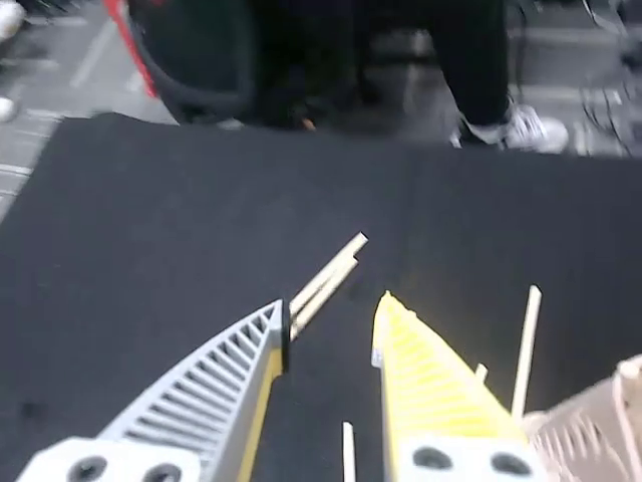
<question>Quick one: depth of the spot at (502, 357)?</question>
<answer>32.5 centimeters.</answer>
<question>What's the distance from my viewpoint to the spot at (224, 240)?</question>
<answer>40.3 centimeters.</answer>
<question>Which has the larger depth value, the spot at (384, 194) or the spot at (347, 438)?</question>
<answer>The spot at (384, 194).</answer>
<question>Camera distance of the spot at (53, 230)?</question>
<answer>43.6 centimeters.</answer>
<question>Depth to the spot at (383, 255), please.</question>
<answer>37.4 centimeters.</answer>
